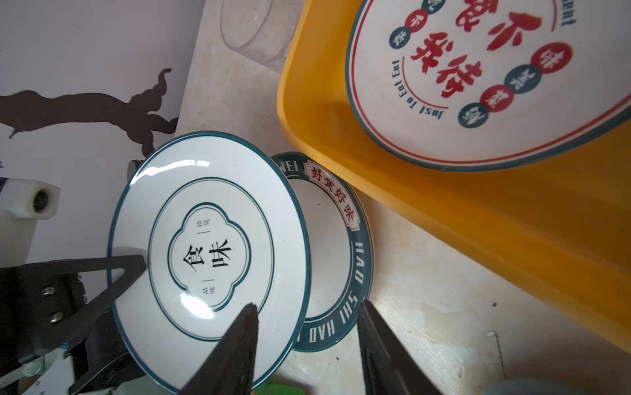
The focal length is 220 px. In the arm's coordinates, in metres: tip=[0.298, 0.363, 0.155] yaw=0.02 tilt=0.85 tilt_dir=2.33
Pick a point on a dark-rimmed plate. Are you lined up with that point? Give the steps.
Dark-rimmed plate: pixel (356, 259)
Going straight down, the gripper lands at: (395, 261)
Gap right in the image ≈ -0.030 m
Gap up in the image ≈ 0.003 m
Image right, in the arm's axes = (cos(yaw), sin(yaw)) = (cos(0.02), sin(0.02)) = (1.000, 0.020)
Image up, in the arm's axes = (-sin(yaw), cos(yaw)) = (-0.020, 1.000)
Move = gap right · image right + gap up · image up = -0.030 · (1.000, 0.020) + 0.003 · (-0.020, 1.000) = (-0.030, 0.002) m
Target = tip + move = (0.298, 0.363) + (-0.030, 0.002) = (0.268, 0.365) m
Length of the move = √((-0.030)² + 0.002²) = 0.030 m
Lined up (within 0.02 m)? 0.030 ≥ 0.02, so no
